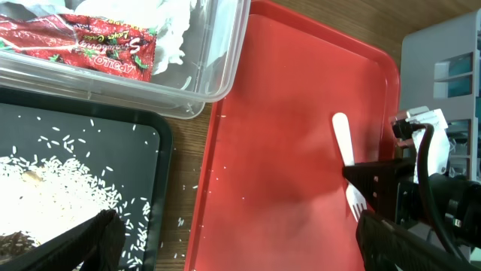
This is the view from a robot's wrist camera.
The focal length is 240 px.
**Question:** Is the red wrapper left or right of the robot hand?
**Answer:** left

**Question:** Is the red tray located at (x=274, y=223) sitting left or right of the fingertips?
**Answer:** right

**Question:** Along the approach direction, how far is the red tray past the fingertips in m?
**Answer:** 0.162 m

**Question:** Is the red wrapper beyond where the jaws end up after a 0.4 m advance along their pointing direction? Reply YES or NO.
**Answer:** NO

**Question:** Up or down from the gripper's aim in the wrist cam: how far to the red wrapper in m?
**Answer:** up 0.050 m

